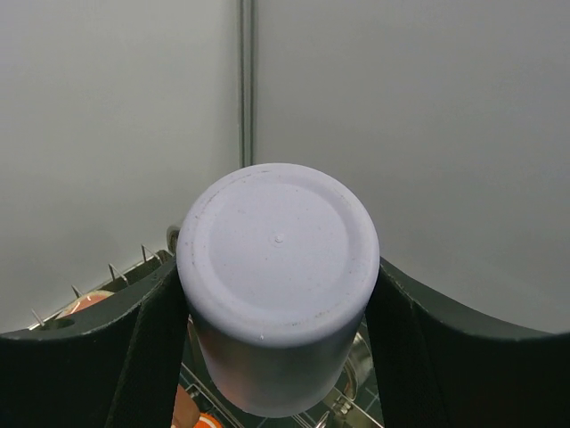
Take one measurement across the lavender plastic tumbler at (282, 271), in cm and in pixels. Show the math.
Physical span: about 9.5 cm
Endpoints: (252, 165), (319, 400)
Span in pixels = sqrt((319 - 252)^2 + (400 - 165)^2) = 244 px
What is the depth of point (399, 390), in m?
0.100
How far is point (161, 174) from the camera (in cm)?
71.4
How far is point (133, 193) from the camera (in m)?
0.684
